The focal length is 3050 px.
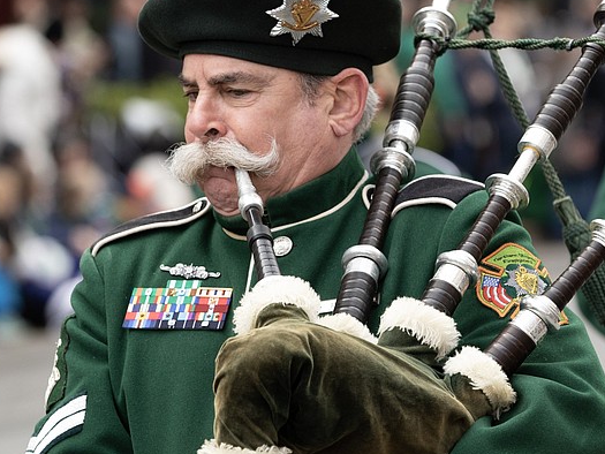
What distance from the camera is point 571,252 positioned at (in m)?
6.85

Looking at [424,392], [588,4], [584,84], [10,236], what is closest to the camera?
[424,392]

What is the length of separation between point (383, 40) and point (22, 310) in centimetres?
1656

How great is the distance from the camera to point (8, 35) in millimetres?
28728

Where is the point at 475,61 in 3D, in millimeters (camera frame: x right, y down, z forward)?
(1490, -1425, 26332)

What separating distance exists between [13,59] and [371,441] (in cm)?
2320

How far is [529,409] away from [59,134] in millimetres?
22286

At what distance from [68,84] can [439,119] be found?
401cm

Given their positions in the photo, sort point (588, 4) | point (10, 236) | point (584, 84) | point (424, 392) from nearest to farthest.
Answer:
point (424, 392) → point (584, 84) → point (10, 236) → point (588, 4)

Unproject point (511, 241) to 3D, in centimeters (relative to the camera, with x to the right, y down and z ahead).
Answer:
(42, 3, 621)

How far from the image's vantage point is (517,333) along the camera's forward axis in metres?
5.70

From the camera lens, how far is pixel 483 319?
6.04 m

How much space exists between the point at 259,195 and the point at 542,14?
39.4m

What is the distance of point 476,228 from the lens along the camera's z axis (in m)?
5.99

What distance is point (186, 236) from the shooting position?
7.02 meters

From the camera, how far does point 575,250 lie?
6767mm

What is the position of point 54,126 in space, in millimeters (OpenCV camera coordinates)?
(-2273, -925, 28010)

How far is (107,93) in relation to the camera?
29.9 m

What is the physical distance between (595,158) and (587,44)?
2426 cm

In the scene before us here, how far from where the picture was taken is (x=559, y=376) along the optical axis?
19.2 ft

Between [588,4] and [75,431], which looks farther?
[588,4]

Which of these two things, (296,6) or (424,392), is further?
(296,6)

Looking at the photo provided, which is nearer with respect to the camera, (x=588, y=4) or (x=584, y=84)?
(x=584, y=84)
